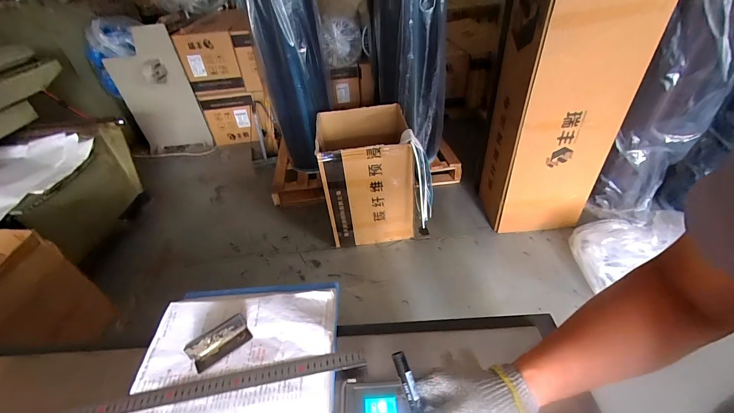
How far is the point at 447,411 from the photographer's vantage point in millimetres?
309

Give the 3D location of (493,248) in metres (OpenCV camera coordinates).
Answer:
(0.631, 0.209, 1.595)

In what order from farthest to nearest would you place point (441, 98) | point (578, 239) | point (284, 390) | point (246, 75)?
1. point (246, 75)
2. point (441, 98)
3. point (578, 239)
4. point (284, 390)

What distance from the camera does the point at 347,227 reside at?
1.621m

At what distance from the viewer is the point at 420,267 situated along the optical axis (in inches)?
59.96

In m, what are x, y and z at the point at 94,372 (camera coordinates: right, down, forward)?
(-0.440, 0.269, 0.519)

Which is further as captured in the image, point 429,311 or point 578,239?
point 578,239

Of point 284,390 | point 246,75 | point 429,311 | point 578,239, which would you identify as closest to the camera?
point 284,390

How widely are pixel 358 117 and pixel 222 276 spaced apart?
1.056 metres

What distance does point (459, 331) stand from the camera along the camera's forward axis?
534 mm

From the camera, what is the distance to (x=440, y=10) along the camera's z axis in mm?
1893

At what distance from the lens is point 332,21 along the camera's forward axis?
2.255 m

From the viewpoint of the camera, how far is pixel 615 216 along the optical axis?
1760 millimetres

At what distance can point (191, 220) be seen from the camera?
188.7 centimetres

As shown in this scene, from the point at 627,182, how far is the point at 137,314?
2.396 m

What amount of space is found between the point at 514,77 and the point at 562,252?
0.831 metres

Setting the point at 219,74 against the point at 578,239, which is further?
the point at 219,74

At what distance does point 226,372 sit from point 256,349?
51 mm

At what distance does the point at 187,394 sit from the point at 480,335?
45.5 centimetres

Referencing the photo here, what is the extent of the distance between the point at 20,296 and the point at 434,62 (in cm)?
202.0

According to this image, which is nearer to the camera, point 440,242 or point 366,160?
point 366,160

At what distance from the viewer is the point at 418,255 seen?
159.0 cm

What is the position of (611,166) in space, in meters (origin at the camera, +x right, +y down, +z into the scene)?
(1.250, -0.207, 1.640)
